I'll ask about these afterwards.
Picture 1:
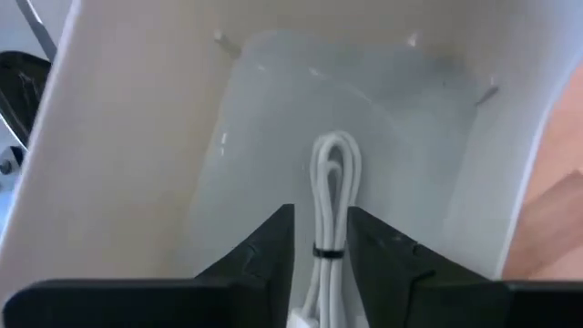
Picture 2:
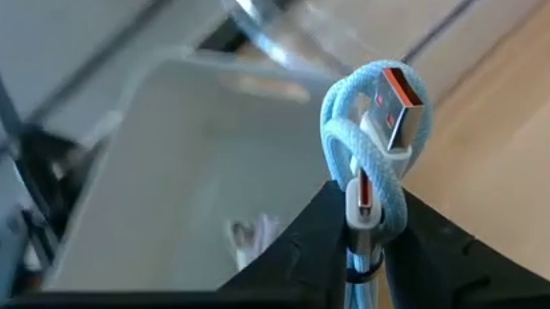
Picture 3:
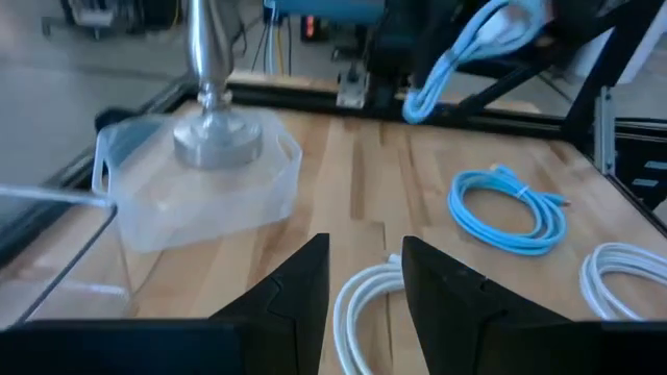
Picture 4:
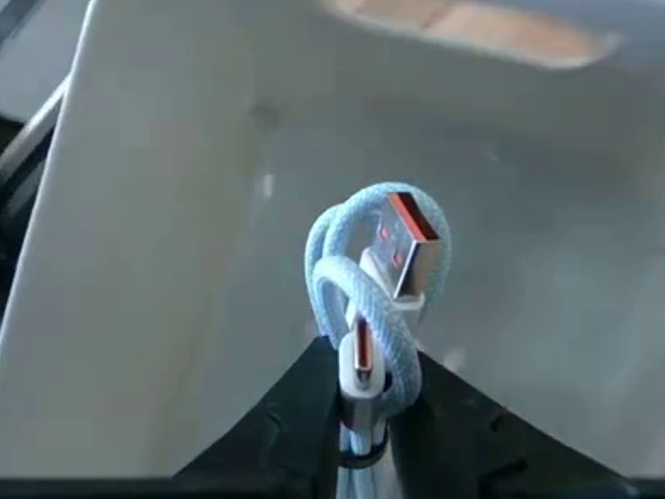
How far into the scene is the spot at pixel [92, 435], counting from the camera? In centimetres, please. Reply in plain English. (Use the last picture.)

The distance from the camera to the spot at pixel [92, 435] is 17.0 centimetres.

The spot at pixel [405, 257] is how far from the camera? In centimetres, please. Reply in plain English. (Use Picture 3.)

The estimated depth of the spot at pixel [405, 257] from the camera is 10.2 centimetres.

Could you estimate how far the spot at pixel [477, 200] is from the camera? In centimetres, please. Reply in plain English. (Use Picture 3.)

From the lens, the spot at pixel [477, 200] is about 46.1 centimetres away.

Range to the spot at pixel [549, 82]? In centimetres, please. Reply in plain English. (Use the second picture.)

The distance between the camera and the spot at pixel [549, 82] comes out to 26.5 centimetres.

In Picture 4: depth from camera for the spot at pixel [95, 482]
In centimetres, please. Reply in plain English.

The spot at pixel [95, 482] lies at roughly 3.5 centimetres from the camera.

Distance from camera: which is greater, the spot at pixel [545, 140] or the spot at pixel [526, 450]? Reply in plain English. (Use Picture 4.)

Comparing the spot at pixel [526, 450] and the spot at pixel [545, 140], the more distant object is the spot at pixel [545, 140].

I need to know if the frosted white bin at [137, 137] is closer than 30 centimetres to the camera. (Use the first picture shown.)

Yes.

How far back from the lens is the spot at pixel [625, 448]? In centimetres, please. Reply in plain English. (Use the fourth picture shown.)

The z-distance from the camera to the spot at pixel [625, 448] is 16.4 centimetres.

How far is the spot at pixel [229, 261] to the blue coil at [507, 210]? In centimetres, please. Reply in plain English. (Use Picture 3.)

The estimated distance from the blue coil at [507, 210] to the spot at pixel [229, 261] is 35.7 centimetres.

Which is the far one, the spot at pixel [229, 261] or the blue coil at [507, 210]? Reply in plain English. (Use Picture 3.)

Comparing how far the spot at pixel [229, 261] and the blue coil at [507, 210] are from the camera, the farther is the blue coil at [507, 210].

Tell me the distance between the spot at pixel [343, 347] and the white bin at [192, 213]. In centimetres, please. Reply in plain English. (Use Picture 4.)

The spot at pixel [343, 347] and the white bin at [192, 213] are 10.7 centimetres apart.

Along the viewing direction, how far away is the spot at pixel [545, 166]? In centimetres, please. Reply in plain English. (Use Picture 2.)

The distance from the camera to the spot at pixel [545, 166] is 25.0 centimetres.

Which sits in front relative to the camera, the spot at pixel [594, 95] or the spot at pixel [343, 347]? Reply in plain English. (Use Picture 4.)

In the comparison between the spot at pixel [594, 95] and the spot at pixel [343, 347], the closer to the camera is the spot at pixel [343, 347].

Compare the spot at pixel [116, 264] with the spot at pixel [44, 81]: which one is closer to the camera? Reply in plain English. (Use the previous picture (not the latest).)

Of the spot at pixel [116, 264] and the spot at pixel [44, 81], the lower depth value goes to the spot at pixel [116, 264].

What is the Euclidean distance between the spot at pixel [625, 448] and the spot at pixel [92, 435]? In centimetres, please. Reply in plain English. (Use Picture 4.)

The distance of the spot at pixel [625, 448] from the spot at pixel [92, 435] is about 16.4 centimetres.

